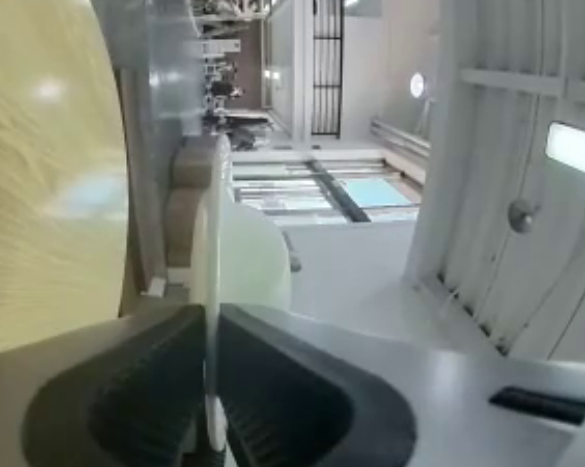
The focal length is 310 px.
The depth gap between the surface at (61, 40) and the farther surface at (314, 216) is 4.41 metres.
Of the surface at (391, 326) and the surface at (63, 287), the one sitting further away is the surface at (391, 326).
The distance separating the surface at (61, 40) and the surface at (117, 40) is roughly 2.02 metres.
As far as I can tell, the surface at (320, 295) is 2.97 metres from the camera.
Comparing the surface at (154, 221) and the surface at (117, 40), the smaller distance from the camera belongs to the surface at (117, 40).
